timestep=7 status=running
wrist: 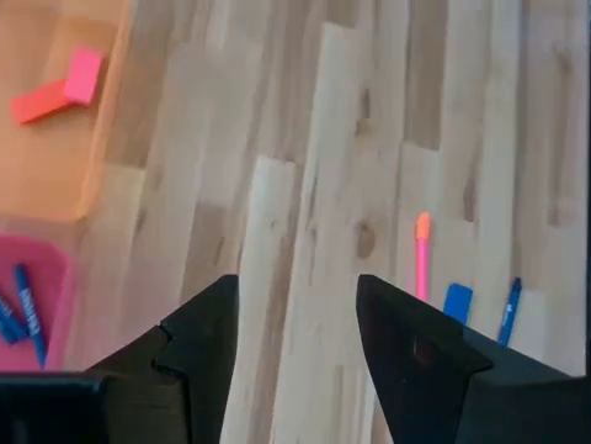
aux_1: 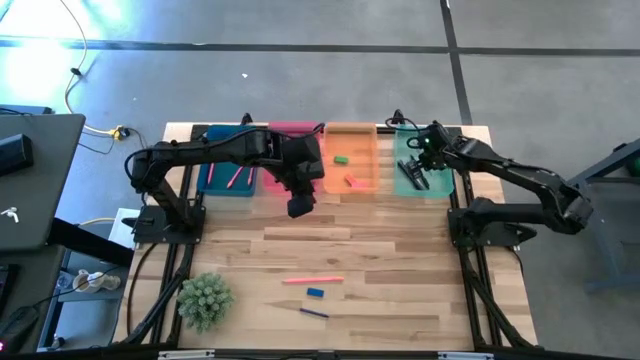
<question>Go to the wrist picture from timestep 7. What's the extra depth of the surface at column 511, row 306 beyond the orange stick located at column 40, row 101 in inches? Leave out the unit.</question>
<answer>4.1</answer>
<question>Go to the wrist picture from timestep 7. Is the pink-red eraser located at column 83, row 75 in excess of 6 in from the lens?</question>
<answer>yes</answer>
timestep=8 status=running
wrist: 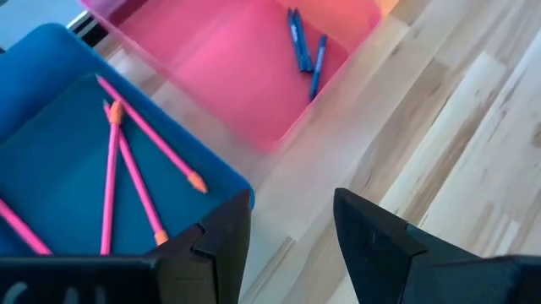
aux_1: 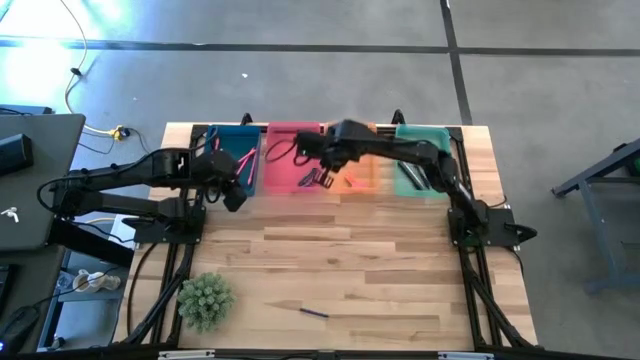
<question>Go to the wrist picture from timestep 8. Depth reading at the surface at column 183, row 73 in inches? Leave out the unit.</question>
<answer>12.2</answer>
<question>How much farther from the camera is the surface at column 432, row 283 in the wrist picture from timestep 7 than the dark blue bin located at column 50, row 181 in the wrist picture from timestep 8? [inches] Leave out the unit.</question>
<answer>3.9</answer>
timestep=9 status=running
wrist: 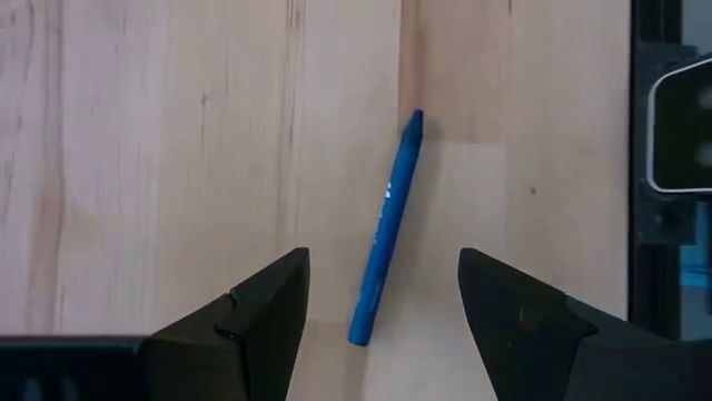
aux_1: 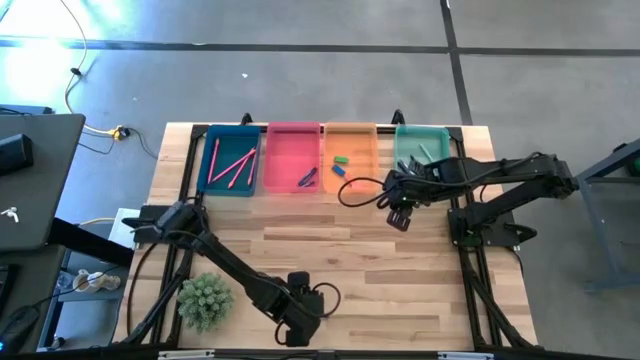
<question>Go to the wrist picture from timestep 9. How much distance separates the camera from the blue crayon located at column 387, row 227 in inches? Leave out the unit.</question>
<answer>5.3</answer>
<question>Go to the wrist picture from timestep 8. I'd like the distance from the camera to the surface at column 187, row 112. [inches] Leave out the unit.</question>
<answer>11.8</answer>
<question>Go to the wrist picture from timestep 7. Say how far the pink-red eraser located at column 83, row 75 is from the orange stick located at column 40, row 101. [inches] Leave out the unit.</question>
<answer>1.5</answer>
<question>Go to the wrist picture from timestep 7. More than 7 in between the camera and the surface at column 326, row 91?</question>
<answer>yes</answer>
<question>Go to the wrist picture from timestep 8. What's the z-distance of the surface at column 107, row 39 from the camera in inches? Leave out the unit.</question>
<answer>12.5</answer>
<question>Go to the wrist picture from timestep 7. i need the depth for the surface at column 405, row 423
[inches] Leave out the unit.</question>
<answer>3.2</answer>
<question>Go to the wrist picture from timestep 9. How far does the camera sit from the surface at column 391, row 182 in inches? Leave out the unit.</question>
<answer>5.3</answer>
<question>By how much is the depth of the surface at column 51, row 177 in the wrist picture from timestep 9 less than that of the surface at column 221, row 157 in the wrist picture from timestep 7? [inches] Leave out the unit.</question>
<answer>7.9</answer>
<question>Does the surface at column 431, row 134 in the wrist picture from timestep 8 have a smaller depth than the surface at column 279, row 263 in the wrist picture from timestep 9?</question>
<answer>no</answer>
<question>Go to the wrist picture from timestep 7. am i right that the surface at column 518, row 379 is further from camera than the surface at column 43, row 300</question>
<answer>no</answer>
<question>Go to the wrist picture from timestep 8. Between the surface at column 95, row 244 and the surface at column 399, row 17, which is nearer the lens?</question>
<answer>surface at column 95, row 244</answer>
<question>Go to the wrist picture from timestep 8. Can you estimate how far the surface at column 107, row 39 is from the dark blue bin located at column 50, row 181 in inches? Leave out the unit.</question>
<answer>6.7</answer>
